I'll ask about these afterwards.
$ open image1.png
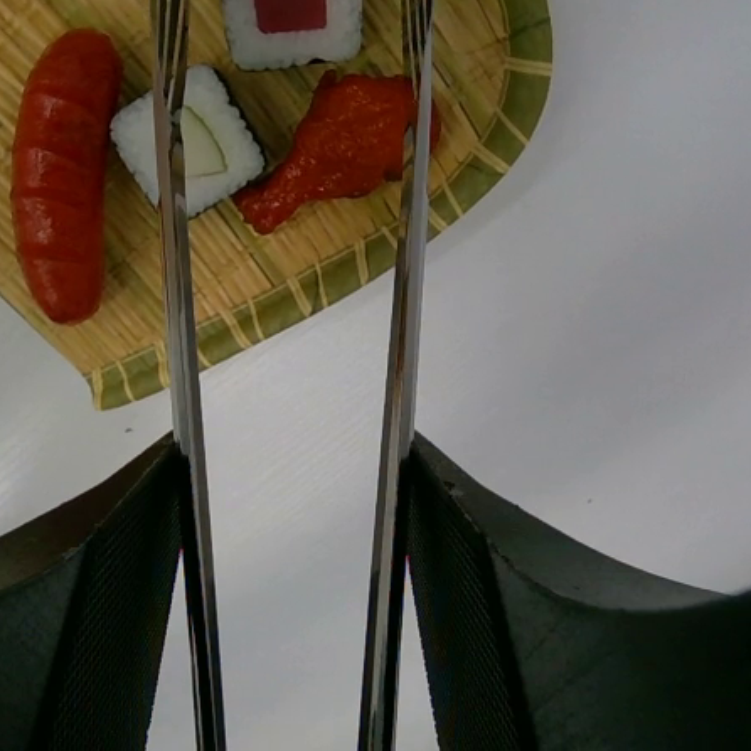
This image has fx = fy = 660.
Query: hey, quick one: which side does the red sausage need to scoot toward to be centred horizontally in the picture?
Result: Right.
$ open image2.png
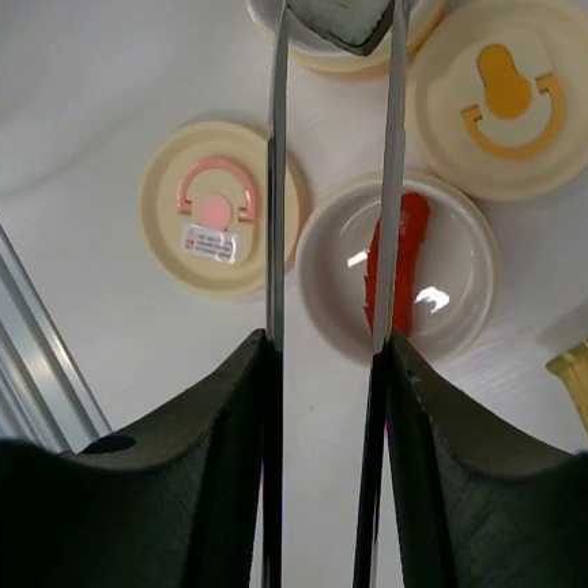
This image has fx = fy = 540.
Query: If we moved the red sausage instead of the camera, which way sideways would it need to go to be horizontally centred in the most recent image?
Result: Left.
